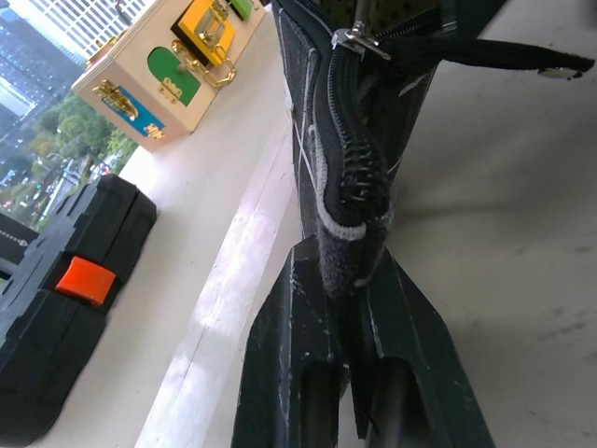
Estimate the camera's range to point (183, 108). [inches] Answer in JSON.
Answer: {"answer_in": 17.0}
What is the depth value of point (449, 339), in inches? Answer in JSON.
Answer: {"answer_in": 2.4}
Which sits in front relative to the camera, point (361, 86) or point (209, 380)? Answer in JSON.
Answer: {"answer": "point (361, 86)"}
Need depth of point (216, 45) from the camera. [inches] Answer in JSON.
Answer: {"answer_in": 17.5}
